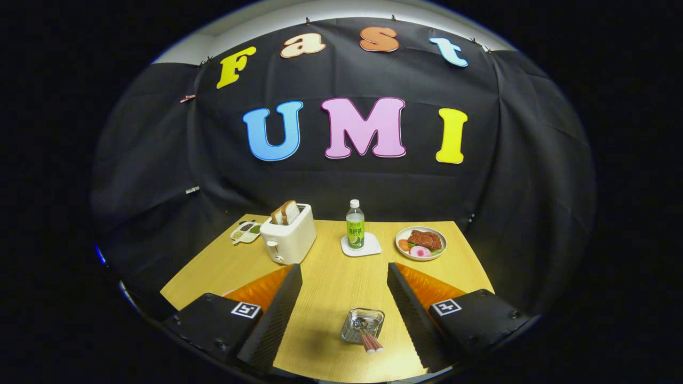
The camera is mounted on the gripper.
Need depth of the white toaster seen at (288, 237) from the camera. (in centimetres) Roughly is fine. Reply in plain English. Answer: The camera is 50 centimetres from the white toaster seen at (288, 237).
Where along the depth axis is the small tray seen at (245, 232), counting from the camera (centimetres)? Roughly is fine. Reply in plain English. Answer: Depth: 77 centimetres.
how far away is the white coaster seen at (363, 246) from the bottle seen at (355, 225)
(in centimetres) Roughly is fine. Reply in plain English. Answer: About 12 centimetres, straight-line.
What is the depth value of the bottle seen at (355, 225) (centimetres)? Roughly is fine. Reply in plain English. Answer: About 56 centimetres from the camera.
What's the camera depth reading for the white coaster seen at (363, 246) (centimetres)? Roughly is fine. Reply in plain English. Answer: It's about 61 centimetres away.
Now find how far the small tray seen at (245, 232) is from the white toaster seen at (288, 237). (in centimetres) Roughly is fine. Reply in plain English. Answer: That's roughly 43 centimetres.
In terms of distance from the camera, does the surface at (385, 102) exceed the wooden table seen at (331, 282)? Return a boolean. Answer: true
Tell me the distance from the viewpoint to the surface at (217, 162). (in centimetres) Roughly is fine. Reply in plain English. Answer: Close to 89 centimetres.
